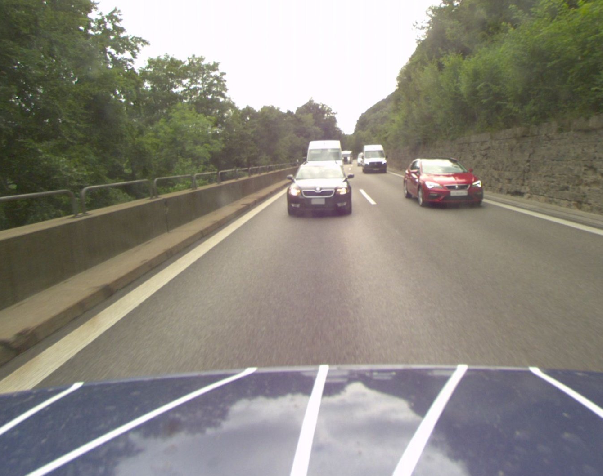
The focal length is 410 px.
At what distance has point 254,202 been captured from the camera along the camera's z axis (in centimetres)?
1472

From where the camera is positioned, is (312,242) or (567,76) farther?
(567,76)

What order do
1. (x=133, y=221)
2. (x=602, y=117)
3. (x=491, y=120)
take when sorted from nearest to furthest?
(x=133, y=221) → (x=602, y=117) → (x=491, y=120)

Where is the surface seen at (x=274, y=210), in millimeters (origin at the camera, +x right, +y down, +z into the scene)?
(-834, -959, 13523)

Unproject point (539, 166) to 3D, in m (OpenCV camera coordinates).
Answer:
(7.09, -2.09, 11.60)

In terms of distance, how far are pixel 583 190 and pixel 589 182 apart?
24 cm

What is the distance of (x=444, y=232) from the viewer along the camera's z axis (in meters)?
8.65

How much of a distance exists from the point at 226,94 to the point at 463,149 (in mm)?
29171

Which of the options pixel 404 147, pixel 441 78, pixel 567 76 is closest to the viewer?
pixel 567 76

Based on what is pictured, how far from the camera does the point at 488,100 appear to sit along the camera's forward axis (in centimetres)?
1558

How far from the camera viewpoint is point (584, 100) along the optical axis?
9519 mm

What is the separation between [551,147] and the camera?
437 inches

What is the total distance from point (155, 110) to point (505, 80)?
36362 millimetres

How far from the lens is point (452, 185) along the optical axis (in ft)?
42.1

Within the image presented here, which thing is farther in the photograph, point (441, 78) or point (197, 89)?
point (197, 89)

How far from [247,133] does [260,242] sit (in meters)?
33.1

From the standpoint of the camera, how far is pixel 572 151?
32.9 ft

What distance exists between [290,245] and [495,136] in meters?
11.3

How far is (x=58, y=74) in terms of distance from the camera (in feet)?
42.2

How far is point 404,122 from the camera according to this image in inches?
1323

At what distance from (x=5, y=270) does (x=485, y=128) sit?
17.2m

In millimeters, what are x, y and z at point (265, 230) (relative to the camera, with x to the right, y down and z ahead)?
(-828, -226, 9845)

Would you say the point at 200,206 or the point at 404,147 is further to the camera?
the point at 404,147
